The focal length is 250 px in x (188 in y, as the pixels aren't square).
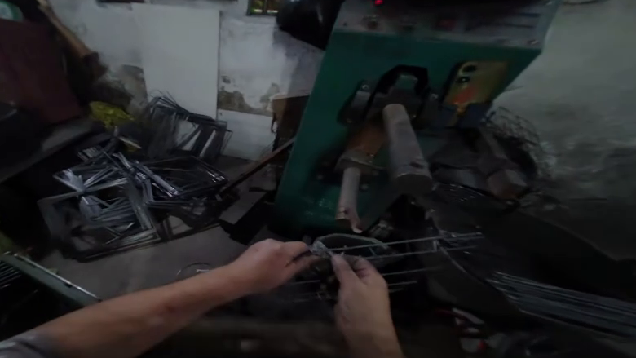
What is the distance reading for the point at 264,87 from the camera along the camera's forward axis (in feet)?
4.156

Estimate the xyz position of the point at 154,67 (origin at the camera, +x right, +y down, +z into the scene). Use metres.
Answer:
(-0.828, -0.779, 1.142)

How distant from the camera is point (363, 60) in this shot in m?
0.573

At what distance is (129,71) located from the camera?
117.3 centimetres

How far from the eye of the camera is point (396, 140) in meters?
0.399

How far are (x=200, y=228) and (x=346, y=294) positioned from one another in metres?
0.959

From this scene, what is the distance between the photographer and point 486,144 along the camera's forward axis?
589mm

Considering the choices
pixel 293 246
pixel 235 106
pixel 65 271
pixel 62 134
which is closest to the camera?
pixel 293 246

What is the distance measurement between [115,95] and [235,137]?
80.7 centimetres

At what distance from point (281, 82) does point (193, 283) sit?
4.108 feet

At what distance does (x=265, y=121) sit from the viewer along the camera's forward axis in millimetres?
1462

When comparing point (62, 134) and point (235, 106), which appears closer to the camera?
point (62, 134)

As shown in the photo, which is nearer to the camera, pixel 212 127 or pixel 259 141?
pixel 212 127

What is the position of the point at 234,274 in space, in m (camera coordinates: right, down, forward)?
(-0.096, 0.149, 0.283)

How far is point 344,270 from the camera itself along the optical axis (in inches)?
13.03

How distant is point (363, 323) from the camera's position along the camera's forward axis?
287mm

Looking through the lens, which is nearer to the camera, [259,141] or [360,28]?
[360,28]

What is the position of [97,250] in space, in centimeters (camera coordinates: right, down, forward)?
(-88.2, 39.7, 83.9)

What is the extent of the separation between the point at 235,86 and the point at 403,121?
3.530 feet

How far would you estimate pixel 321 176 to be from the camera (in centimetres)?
81.5

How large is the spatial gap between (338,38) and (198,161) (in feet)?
3.439

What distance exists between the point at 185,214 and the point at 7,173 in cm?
69.6

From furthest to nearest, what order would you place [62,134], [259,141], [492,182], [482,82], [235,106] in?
1. [259,141]
2. [235,106]
3. [62,134]
4. [482,82]
5. [492,182]
